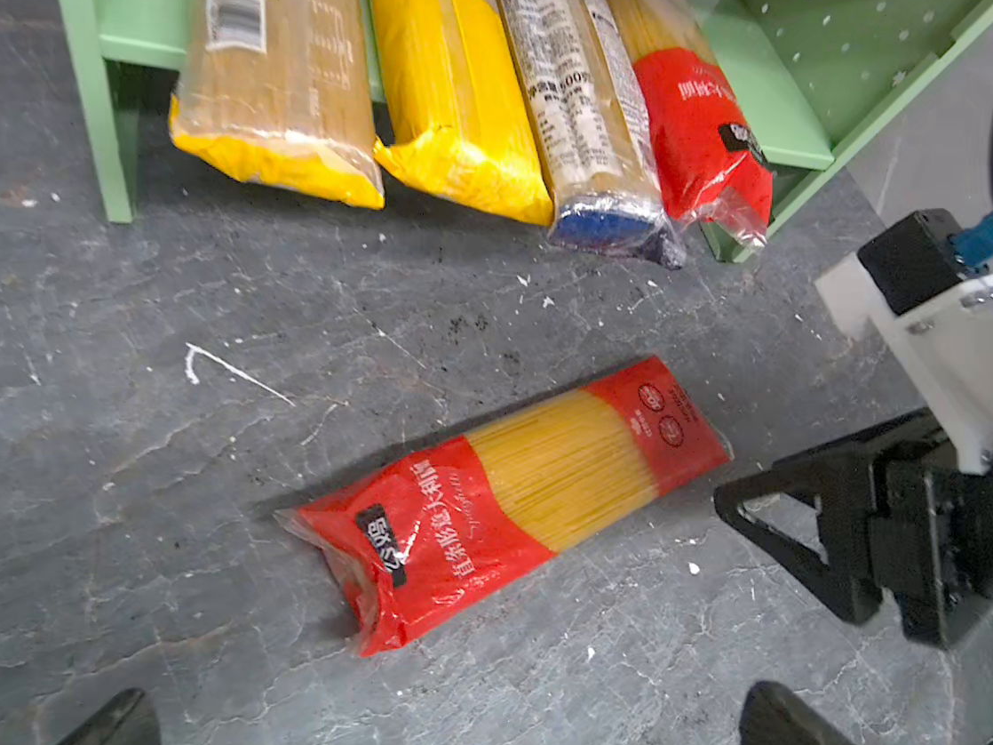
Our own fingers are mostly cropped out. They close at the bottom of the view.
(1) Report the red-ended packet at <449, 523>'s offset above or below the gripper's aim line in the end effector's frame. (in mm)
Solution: down by 119
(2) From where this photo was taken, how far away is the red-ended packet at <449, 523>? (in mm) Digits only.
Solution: 324
